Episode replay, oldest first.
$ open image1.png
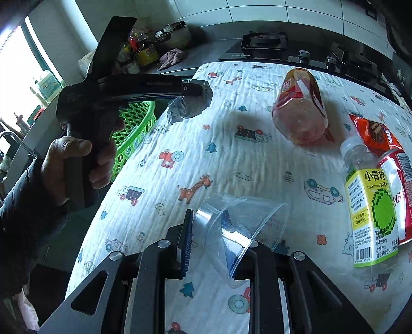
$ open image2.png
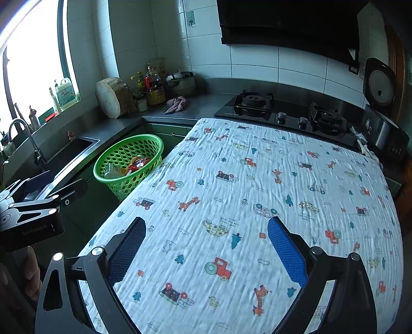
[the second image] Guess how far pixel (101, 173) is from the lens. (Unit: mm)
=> Roughly 473 millimeters from the viewpoint.
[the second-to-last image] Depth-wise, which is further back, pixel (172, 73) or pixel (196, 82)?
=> I think pixel (172, 73).
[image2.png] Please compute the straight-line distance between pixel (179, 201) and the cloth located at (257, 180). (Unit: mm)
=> Close to 190 millimeters.
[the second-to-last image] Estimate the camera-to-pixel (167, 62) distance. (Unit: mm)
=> Pixel (167, 62) sits about 581 millimeters away.
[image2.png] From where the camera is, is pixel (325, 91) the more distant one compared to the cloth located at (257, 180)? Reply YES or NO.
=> YES
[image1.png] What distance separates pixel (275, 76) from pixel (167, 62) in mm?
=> About 523 millimeters.
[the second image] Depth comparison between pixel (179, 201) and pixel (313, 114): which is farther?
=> Probably pixel (313, 114).
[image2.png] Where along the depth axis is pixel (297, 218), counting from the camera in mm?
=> It's roughly 276 millimeters from the lens.
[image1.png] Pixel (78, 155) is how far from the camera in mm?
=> Around 110 millimeters.
